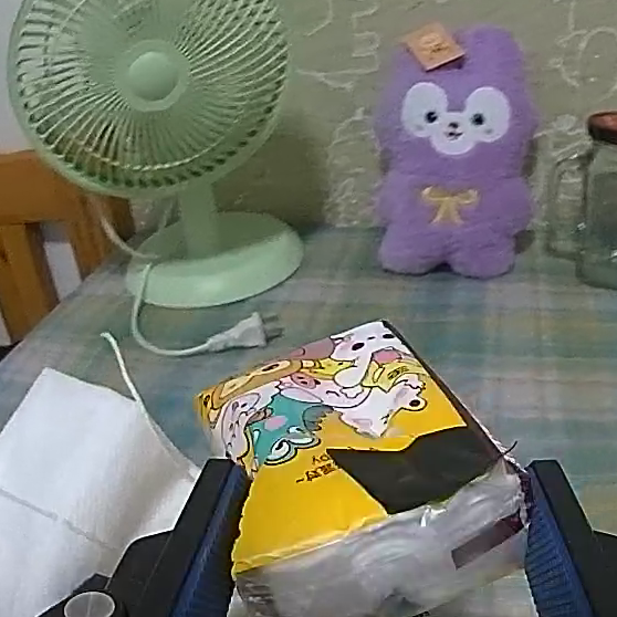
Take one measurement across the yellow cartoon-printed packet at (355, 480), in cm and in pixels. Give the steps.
Real size ~ 4.3 cm
Edge pixels: (241, 524), (485, 432)
Size in pixels = sqrt((485 - 241)**2 + (524 - 432)**2) = 261 px
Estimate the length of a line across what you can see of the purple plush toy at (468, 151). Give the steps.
Real size ~ 12.3 cm
Edge pixels: (384, 151), (526, 151)
Size in pixels = 526 - 384 = 142 px
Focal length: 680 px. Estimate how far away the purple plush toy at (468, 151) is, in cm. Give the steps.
Distance from the camera = focal length * real size / size in pixels = 680 * 12.3 / 142 = 58.9 cm
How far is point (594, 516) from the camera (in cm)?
34.7
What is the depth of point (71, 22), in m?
0.42
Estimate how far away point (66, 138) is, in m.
0.46
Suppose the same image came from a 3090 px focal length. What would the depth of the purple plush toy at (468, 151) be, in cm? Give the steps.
Distance from the camera = focal length * real size / size in pixels = 3090 * 12.3 / 142 = 267.7 cm
